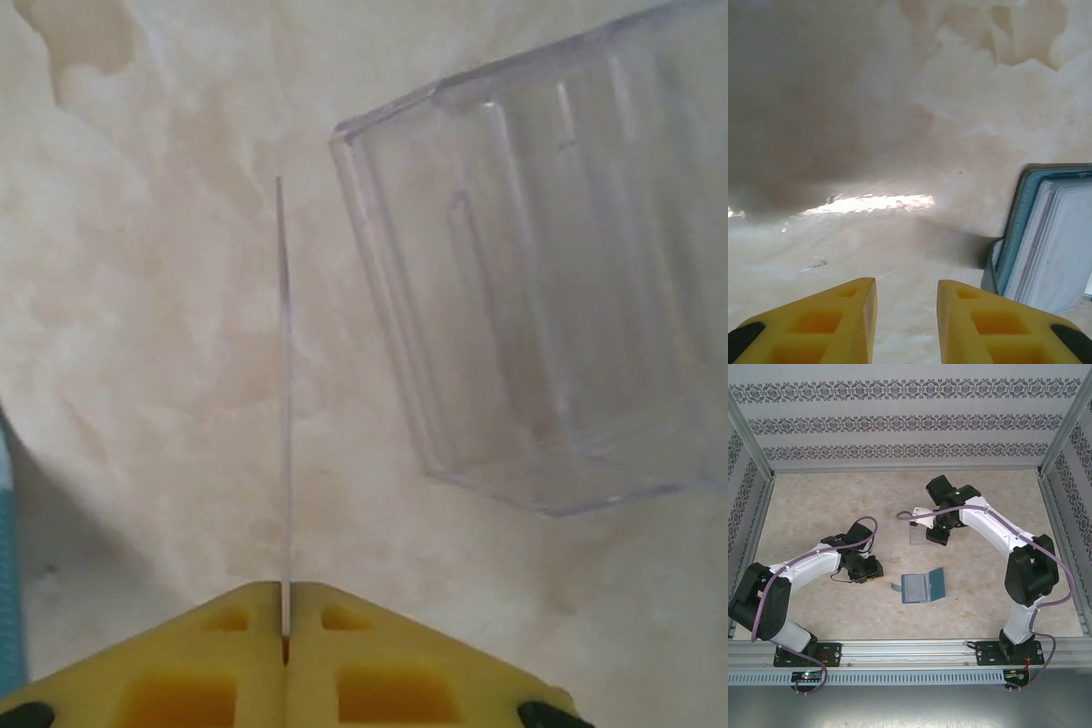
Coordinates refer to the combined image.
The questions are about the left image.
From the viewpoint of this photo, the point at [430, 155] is 205 mm away.
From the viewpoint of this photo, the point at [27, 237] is 192 mm away.
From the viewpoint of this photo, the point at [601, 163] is 213 mm away.
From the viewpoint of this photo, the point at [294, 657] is 72 mm away.
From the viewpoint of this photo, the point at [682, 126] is 214 mm away.
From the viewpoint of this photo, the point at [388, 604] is 227 mm away.
